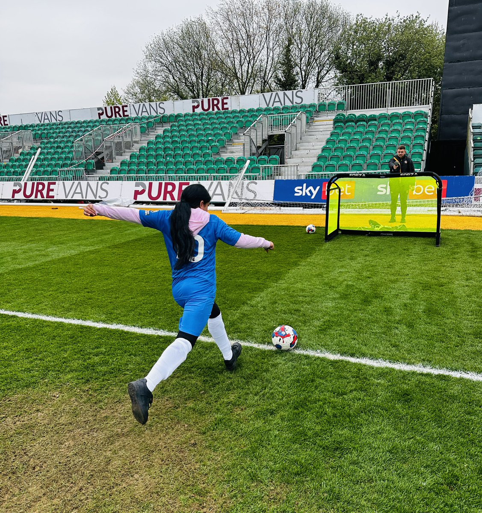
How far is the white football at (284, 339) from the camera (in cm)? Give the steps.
Edge pixels: (271, 337), (297, 337)
Real size ≈ 26.9 cm
Size in pixels = 297 − 271 = 26 px
Focal length ≈ 410 px
Distance = focal length × real size ÷ size in pixels = 410 × 26.9 ÷ 26 = 424.2 cm
